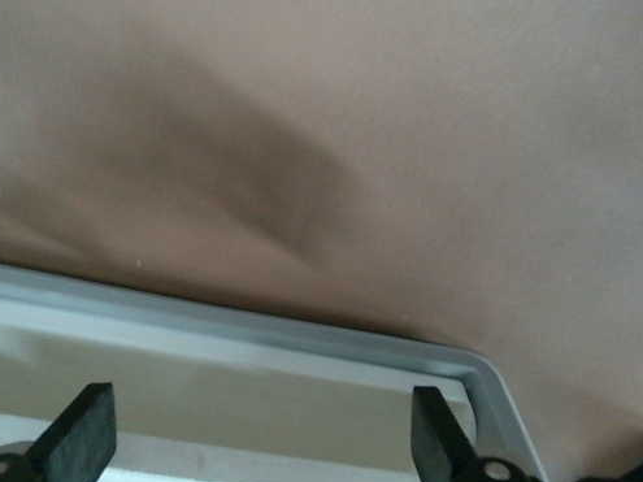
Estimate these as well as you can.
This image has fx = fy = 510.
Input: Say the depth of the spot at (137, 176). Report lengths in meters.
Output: 0.196 m
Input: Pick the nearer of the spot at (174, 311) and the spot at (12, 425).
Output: the spot at (12, 425)
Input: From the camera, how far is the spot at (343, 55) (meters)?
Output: 0.171 m
